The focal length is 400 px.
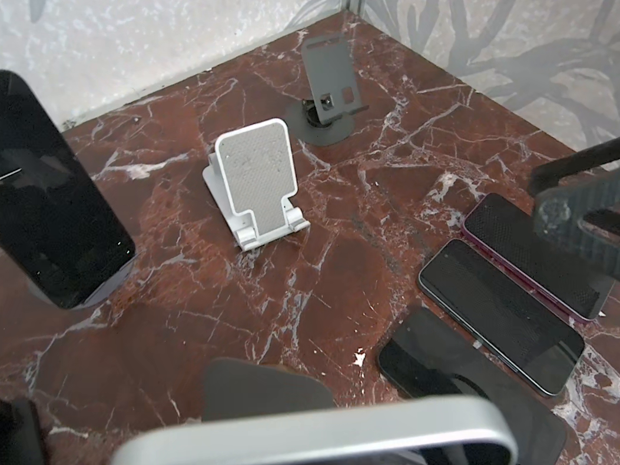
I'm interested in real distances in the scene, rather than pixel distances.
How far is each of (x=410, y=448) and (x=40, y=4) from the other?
0.519m

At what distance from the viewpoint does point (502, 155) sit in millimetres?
493

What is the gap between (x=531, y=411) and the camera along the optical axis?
305 mm

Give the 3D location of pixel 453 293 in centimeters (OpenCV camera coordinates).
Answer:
(13.3, 5.3, 36.1)

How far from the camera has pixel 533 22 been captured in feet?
1.746

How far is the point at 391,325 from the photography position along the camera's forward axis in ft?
1.140

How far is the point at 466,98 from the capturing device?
21.93 inches

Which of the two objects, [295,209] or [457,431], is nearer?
[457,431]

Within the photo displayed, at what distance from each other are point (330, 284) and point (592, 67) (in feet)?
1.445

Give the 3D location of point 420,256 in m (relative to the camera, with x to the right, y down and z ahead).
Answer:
(0.111, 0.023, 0.395)

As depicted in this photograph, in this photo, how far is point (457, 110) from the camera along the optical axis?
53.9cm

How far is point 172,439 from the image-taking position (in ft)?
0.199

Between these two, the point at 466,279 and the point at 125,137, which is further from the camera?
the point at 125,137

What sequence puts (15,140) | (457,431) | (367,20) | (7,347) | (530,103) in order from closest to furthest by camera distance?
(457,431), (15,140), (7,347), (530,103), (367,20)

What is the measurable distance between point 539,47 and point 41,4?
592 mm

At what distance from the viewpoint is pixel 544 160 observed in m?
0.493

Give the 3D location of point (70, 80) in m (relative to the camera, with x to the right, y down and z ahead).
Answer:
(-0.274, -0.162, 0.474)

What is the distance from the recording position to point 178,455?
0.194 feet

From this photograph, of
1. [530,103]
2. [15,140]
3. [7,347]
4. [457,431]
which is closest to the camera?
[457,431]

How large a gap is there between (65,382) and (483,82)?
640 millimetres

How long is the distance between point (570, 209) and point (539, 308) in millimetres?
270

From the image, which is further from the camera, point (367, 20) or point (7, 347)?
point (367, 20)

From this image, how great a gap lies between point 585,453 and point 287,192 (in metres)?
0.317
